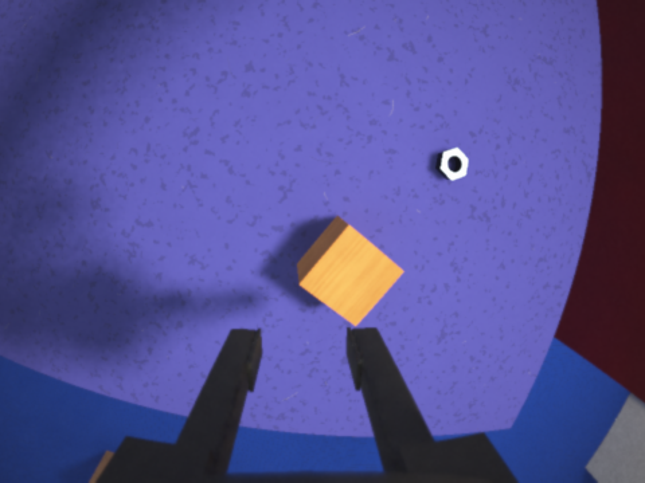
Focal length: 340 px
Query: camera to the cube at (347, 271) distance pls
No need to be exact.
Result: 188 millimetres
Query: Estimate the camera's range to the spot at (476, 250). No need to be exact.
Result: 241 millimetres
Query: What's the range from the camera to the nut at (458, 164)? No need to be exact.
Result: 221 millimetres
